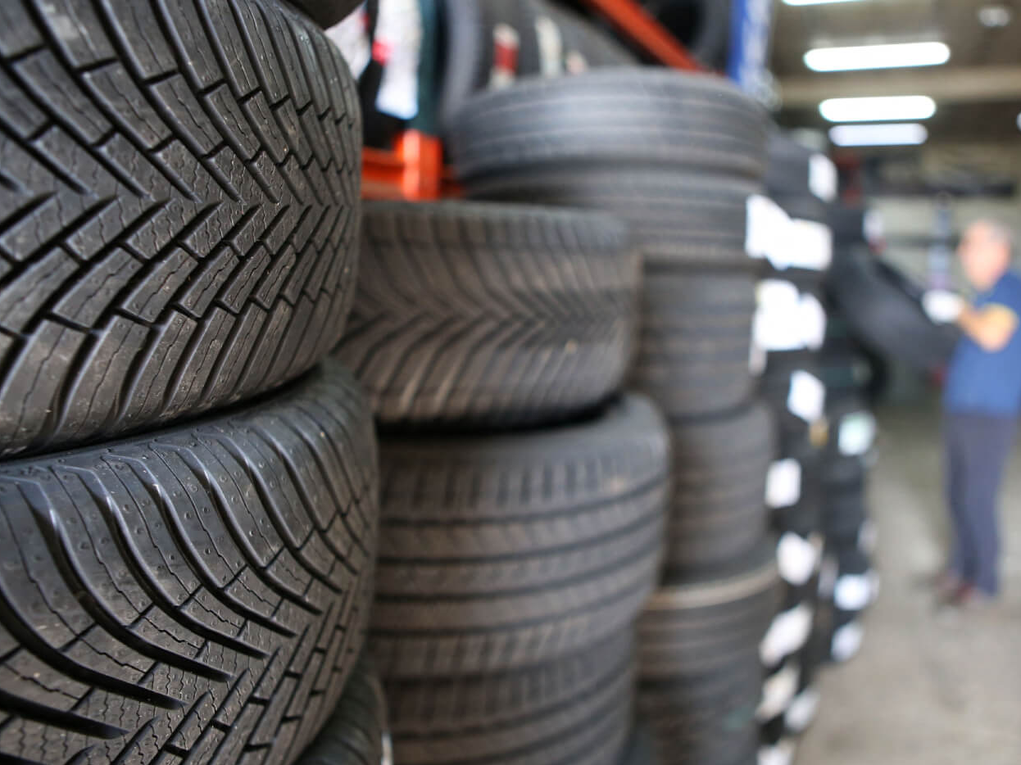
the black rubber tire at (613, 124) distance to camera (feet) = 8
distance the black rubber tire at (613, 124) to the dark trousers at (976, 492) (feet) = 10
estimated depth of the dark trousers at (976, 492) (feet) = 15
